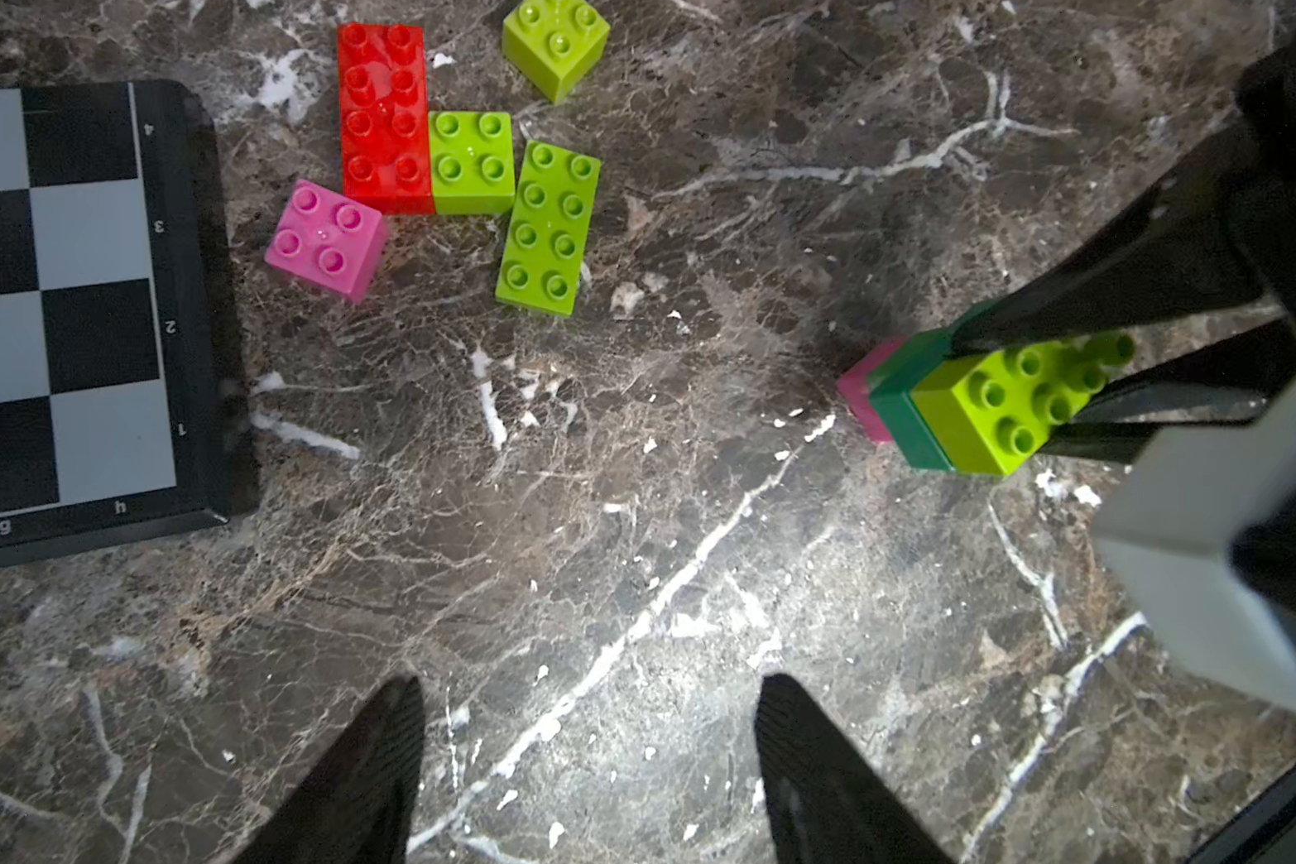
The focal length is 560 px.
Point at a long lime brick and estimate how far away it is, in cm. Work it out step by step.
Pixel: (546, 227)
Opposite edges: (532, 310), (566, 150)
Apparent span = sqrt((566 - 532)^2 + (310 - 150)^2) = 164 px
Real span: about 6.4 cm
Depth = focal length * real span / apparent span = 560 * 6.4 / 164 = 21.9 cm
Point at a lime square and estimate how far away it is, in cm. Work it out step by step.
Pixel: (472, 160)
Opposite edges: (432, 165), (513, 161)
Apparent span = sqrt((513 - 432)^2 + (165 - 161)^2) = 81 px
Real span: about 3.0 cm
Depth = focal length * real span / apparent span = 560 * 3.0 / 81 = 20.7 cm
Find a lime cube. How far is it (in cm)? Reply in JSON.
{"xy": [554, 32], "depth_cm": 22.1}
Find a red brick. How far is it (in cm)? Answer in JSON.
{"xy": [385, 119], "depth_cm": 20.9}
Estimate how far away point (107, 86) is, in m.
0.185
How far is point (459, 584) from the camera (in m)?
0.218
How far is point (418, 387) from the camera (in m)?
0.222
